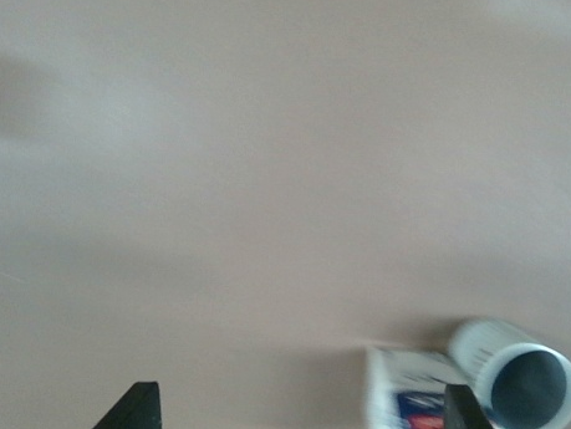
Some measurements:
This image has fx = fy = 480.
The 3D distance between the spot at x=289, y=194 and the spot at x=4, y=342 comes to 320 millimetres.
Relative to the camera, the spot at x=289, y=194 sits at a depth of 477 millimetres.
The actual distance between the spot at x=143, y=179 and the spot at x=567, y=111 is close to 425 millimetres.
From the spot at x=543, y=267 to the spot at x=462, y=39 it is 244 millimetres.
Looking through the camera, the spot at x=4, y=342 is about 501 millimetres away.
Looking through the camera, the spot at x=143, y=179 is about 484 millimetres away.
